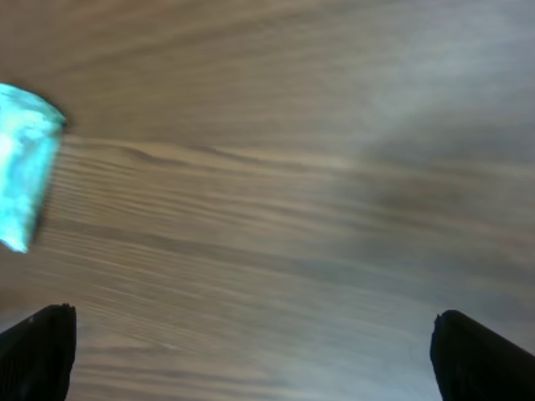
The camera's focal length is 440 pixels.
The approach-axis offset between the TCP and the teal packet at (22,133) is 257 mm.
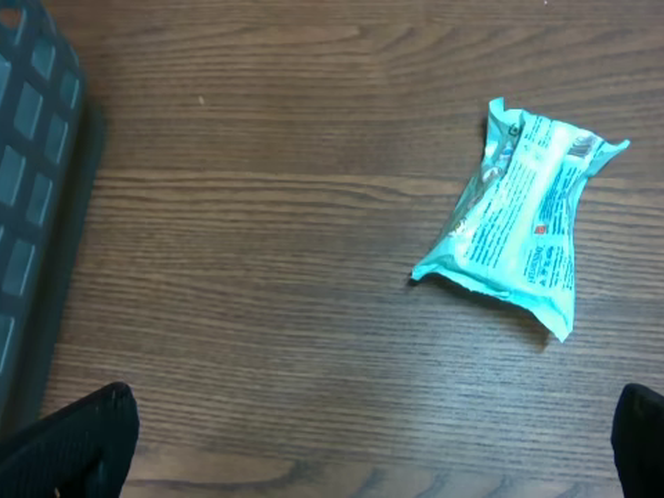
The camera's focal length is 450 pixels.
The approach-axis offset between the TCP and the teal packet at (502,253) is 126 mm.
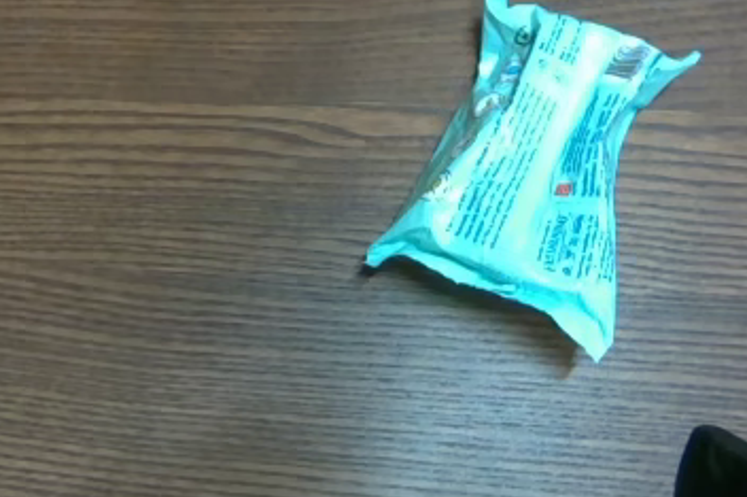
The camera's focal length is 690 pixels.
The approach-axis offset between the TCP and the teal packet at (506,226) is 126 mm.
